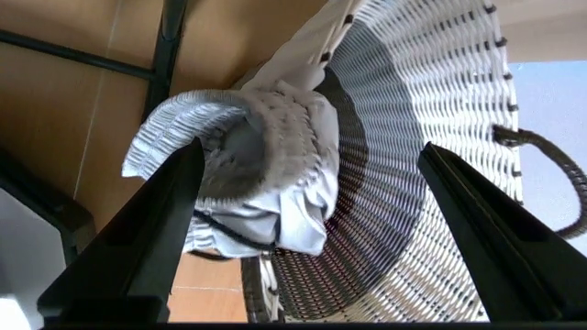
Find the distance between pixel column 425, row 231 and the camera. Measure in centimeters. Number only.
49
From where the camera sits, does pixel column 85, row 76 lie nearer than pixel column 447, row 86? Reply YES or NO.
NO.
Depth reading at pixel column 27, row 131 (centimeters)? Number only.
50
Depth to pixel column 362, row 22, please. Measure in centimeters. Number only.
40
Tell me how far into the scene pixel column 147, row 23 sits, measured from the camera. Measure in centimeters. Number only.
52
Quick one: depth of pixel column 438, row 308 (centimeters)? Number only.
43
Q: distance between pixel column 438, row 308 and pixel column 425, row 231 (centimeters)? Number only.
12
